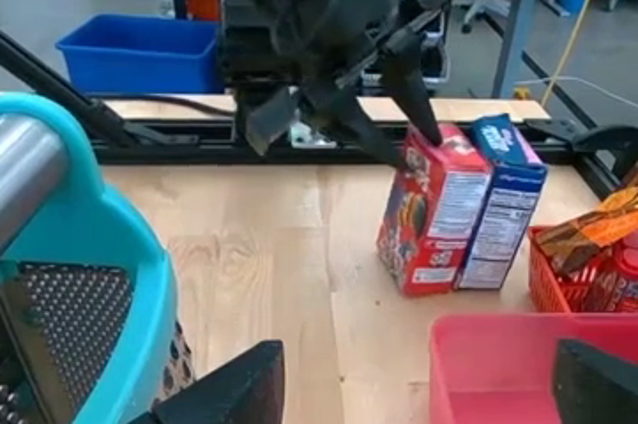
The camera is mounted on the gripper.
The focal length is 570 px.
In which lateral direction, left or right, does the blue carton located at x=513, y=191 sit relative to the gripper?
Right.
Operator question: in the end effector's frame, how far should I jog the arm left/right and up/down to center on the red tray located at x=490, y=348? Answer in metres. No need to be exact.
0.07 metres right; 0.13 metres down.
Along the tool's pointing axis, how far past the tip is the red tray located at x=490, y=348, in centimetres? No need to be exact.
24 centimetres.
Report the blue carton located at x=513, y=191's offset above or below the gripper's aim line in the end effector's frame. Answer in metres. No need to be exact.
0.04 metres down.
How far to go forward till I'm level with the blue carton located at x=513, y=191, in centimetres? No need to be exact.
31 centimetres.
